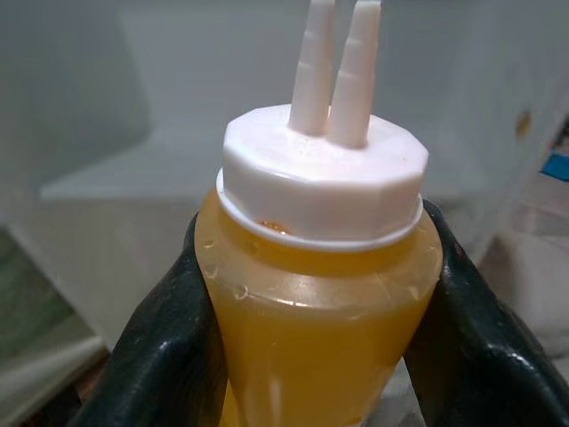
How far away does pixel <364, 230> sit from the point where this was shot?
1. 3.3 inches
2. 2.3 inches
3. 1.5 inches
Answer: 2. 2.3 inches
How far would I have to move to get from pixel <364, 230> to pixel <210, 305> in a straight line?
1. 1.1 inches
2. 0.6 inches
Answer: 1. 1.1 inches
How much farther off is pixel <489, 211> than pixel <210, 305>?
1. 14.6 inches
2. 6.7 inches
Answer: 2. 6.7 inches
